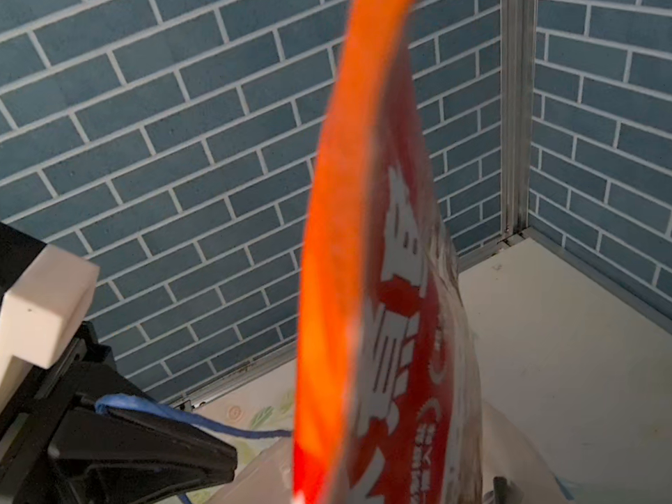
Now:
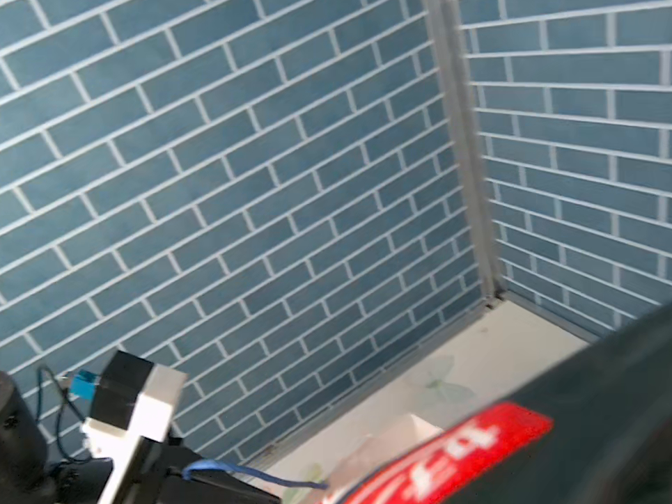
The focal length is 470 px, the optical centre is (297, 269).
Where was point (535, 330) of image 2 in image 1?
[555, 275]
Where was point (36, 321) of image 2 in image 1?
out of view
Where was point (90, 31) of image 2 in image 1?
out of view
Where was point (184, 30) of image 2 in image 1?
out of view
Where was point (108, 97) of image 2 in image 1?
out of view
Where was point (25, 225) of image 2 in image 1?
out of view
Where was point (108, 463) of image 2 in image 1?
out of view
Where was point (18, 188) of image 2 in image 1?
out of view
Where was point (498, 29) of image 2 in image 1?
out of view
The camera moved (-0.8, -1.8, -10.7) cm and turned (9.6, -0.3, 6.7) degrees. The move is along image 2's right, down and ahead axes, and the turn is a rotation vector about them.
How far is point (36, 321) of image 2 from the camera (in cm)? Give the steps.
Match in image 1: out of view, so can't triangulate
Estimated depth ≈ 65.0 cm
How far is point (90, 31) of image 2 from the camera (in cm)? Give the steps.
Match in image 1: out of view, so can't triangulate
Estimated depth ≈ 56.3 cm
